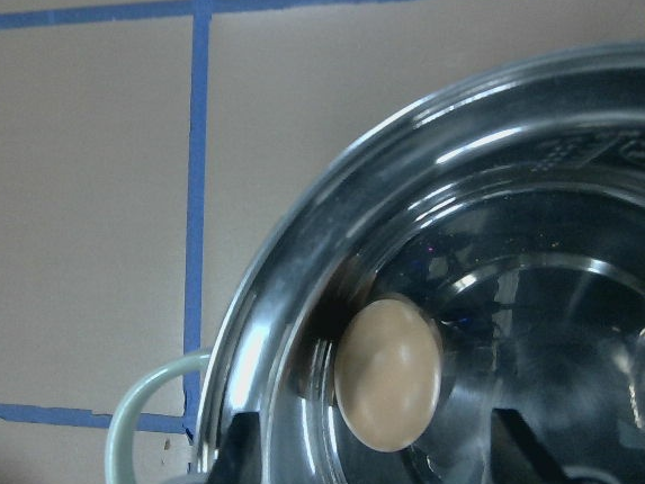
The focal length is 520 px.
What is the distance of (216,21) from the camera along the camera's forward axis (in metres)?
0.301

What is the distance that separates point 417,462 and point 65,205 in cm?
24.4

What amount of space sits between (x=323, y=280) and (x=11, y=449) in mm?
268

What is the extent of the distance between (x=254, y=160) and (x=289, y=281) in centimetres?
15.2

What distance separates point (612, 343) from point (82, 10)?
339mm

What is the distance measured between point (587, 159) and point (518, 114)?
0.140 feet

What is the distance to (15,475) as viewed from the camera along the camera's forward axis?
31.3cm

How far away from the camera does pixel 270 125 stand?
0.293 m

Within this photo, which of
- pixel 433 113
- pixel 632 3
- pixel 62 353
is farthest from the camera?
pixel 62 353

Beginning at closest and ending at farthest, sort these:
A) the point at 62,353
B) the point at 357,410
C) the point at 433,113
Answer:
the point at 433,113, the point at 357,410, the point at 62,353

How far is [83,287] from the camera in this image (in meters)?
0.310

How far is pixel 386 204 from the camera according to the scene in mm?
158

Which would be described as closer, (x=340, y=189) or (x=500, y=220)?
(x=340, y=189)

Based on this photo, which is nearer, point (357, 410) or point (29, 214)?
point (357, 410)

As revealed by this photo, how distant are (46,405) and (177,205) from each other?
0.143 metres

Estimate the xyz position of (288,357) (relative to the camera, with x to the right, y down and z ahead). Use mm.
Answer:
(-11, 36, 164)

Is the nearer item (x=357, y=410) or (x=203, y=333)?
(x=357, y=410)

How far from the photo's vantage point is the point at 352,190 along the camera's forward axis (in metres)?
0.153

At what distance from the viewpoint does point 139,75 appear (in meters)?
0.309

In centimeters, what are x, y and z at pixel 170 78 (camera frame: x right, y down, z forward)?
(-8.8, -9.5, 30.5)

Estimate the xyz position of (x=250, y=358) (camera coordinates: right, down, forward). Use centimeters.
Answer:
(-2.2, 3.5, 15.8)

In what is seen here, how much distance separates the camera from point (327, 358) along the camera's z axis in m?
0.196

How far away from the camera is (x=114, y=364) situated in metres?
0.304
